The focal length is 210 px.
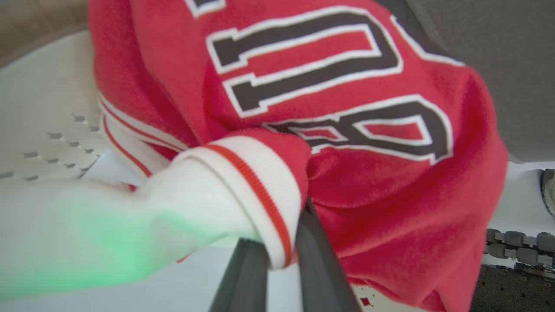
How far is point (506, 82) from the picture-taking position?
0.597ft

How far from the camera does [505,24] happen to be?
153 millimetres

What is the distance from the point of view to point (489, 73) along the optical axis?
0.19 m

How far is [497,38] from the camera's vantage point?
0.534 feet

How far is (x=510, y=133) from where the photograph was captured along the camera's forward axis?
21.5 centimetres

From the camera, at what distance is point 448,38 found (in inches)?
7.21

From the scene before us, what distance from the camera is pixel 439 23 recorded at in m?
0.18

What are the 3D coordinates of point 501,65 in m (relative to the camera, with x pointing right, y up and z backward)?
(0.197, 0.087, -0.174)

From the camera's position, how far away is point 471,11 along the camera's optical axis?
159 millimetres
